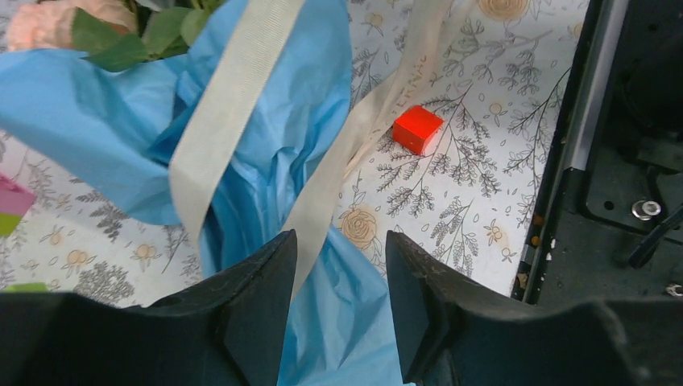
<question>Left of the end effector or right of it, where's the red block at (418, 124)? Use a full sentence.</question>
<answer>To reach the red block at (418, 124), the hand has to go right.</answer>
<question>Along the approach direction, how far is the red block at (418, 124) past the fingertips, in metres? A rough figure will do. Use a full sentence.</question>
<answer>Along the tool axis, the red block at (418, 124) sits beyond the tool tip by 0.11 metres.</answer>
